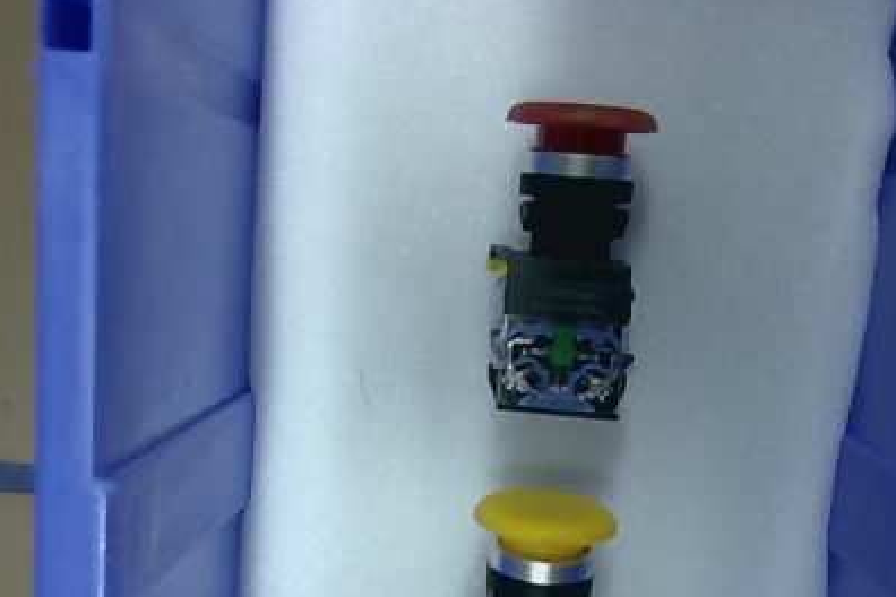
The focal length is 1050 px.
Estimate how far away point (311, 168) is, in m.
0.294
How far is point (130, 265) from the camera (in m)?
0.210
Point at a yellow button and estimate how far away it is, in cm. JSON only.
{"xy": [544, 525], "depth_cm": 28.0}
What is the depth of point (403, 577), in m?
0.315
